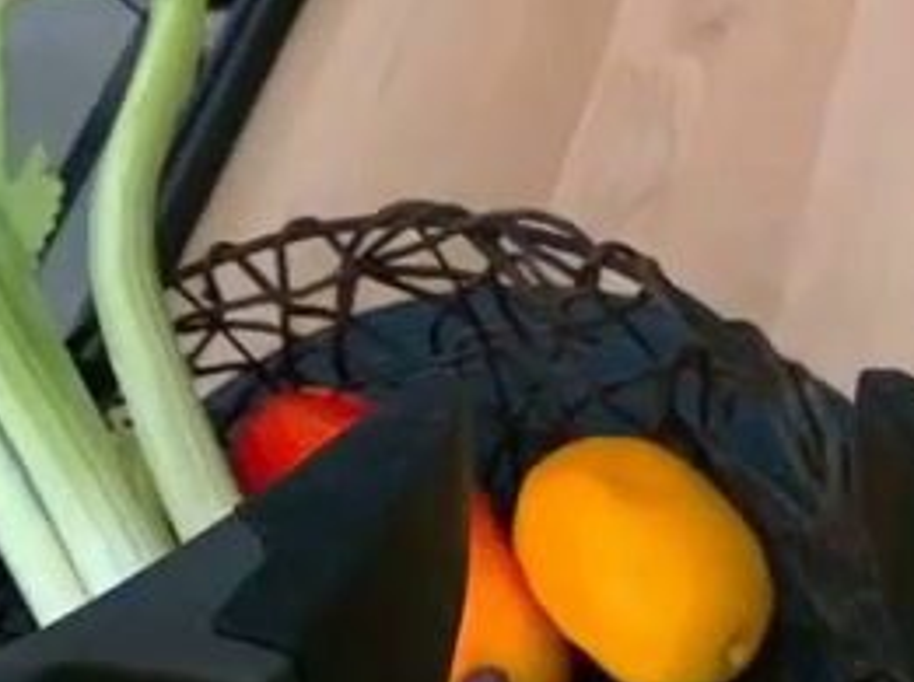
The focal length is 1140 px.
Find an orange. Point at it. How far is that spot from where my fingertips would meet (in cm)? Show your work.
Where the fingertips would meet: pixel (661, 437), depth ≈ 11.0 cm
Orange: pixel (635, 543), depth ≈ 28.2 cm
Ahead = object depth - fingertip depth = 28.2 - 11.0 = 17.2 cm
Right of the fingertips ≈ 1.0 cm
Down from the fingertips ≈ 5.7 cm
Straight-line distance = √(ahead² + right² + down²) = √(17.2² + 1.0² + 5.7²) = 18.1 cm
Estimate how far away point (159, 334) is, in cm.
30.5
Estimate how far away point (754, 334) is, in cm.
25.3
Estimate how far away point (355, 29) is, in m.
0.509
